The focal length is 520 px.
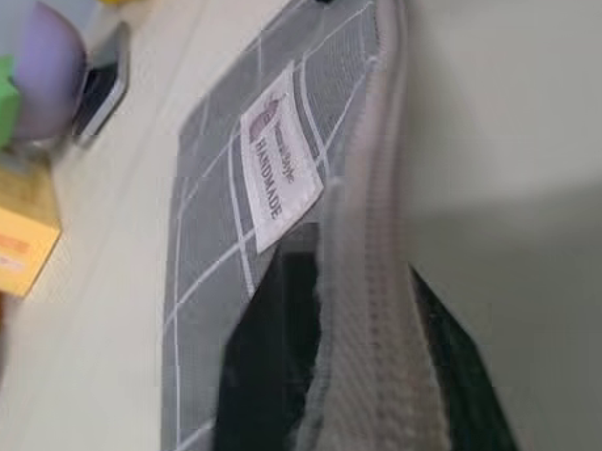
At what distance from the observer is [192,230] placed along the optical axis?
17.3cm

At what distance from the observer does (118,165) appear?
13.05 inches

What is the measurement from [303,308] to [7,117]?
402 mm

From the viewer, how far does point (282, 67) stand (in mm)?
178

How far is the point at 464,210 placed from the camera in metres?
0.110

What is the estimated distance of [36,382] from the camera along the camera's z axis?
11.38 inches

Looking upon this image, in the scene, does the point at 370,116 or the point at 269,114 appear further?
the point at 269,114

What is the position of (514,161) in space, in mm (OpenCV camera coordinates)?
(43, -13, 106)

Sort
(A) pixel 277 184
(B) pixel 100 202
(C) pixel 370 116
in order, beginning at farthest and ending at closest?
1. (B) pixel 100 202
2. (A) pixel 277 184
3. (C) pixel 370 116

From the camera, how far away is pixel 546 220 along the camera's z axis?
0.097 m

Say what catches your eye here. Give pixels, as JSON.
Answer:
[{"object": "pouch", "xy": [217, 184]}]

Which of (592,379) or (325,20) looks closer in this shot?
(592,379)

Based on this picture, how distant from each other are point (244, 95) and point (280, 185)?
0.071m

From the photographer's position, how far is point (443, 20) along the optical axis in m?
0.136

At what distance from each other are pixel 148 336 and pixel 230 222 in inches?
3.14

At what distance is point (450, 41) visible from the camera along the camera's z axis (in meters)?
0.131

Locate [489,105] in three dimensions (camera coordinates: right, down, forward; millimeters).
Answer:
(42, -27, 115)
